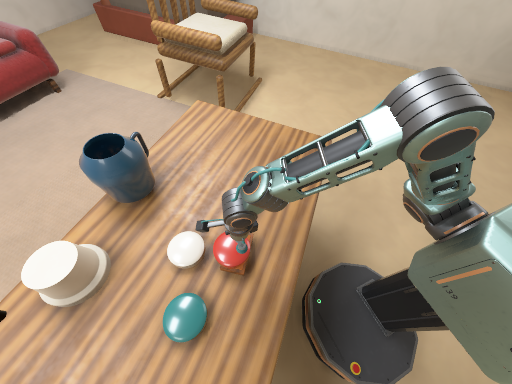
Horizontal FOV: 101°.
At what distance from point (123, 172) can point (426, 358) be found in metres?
1.85

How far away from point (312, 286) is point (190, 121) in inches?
45.76

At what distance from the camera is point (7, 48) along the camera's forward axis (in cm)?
194.6

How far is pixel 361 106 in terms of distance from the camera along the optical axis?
2671 mm

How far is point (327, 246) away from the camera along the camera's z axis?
158.4cm

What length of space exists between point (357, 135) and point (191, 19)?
2700 mm

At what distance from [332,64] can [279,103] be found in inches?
56.76

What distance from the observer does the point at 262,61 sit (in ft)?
10.44

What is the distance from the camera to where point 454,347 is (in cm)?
127.3

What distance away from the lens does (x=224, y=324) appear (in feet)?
1.99

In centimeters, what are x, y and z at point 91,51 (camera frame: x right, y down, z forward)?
(-235.8, -201.4, 301.7)

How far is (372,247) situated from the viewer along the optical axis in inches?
63.12

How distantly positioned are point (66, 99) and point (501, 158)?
4.81 m

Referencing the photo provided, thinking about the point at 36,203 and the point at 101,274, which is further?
the point at 36,203

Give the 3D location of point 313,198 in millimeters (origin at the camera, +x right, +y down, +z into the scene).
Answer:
(239, 27, 876)

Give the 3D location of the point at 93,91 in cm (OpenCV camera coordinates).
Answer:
(-189.6, -117.3, 245.5)

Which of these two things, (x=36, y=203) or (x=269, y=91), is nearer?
(x=36, y=203)

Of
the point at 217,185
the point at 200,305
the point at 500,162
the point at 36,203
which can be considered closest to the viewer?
the point at 200,305

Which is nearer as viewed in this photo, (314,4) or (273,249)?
(273,249)

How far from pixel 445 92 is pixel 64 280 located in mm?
843

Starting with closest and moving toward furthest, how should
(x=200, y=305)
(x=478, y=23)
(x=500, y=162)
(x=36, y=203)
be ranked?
(x=200, y=305) < (x=36, y=203) < (x=500, y=162) < (x=478, y=23)

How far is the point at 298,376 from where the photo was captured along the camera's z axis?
1151 millimetres

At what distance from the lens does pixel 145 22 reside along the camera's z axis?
9.990 ft
